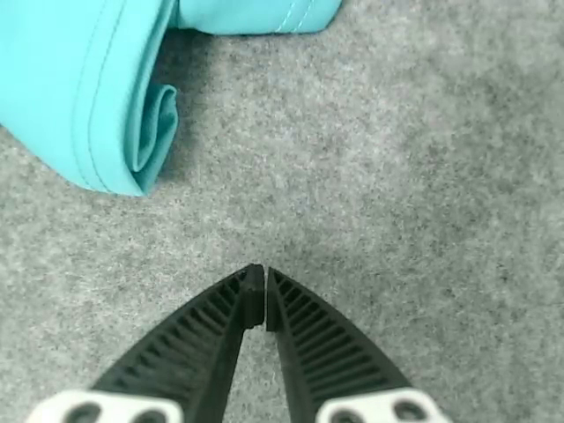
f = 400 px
the point at x=285, y=178 distance from viewpoint: 14 centimetres
estimated depth of the point at x=478, y=405: 13 centimetres
lens-to-point at x=12, y=374 distance: 13 centimetres
measured distance the point at x=478, y=405 to the point at x=16, y=170: 18 centimetres
